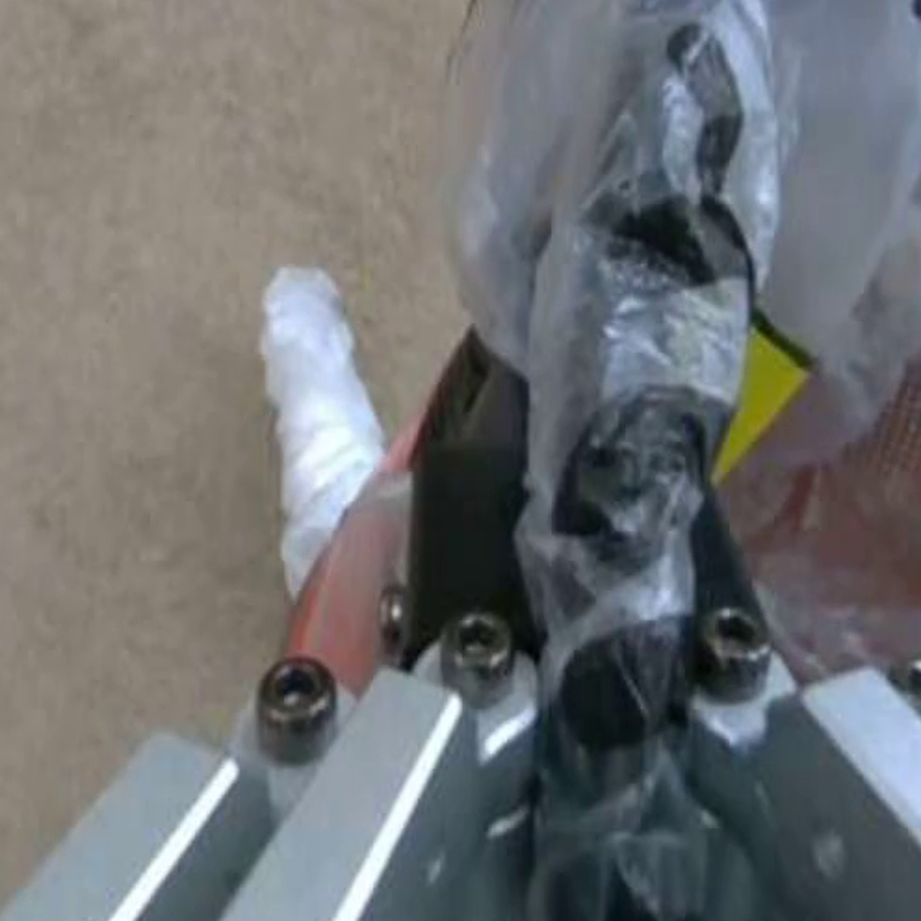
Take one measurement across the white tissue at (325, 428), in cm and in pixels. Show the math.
True size: about 4.9 cm
Opposite edges: (276, 433), (379, 423)
Apparent size = sqrt((379 - 276)^2 + (433 - 423)^2) = 103 px
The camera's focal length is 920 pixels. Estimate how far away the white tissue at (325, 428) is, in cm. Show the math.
Distance from the camera = focal length * true size / apparent size = 920 * 4.9 / 103 = 43.8 cm
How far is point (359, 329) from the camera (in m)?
0.513
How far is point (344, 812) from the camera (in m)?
0.077
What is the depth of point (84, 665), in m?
0.417
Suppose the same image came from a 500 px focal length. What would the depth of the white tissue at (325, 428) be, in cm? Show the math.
Distance from the camera = focal length * true size / apparent size = 500 * 4.9 / 103 = 23.8 cm
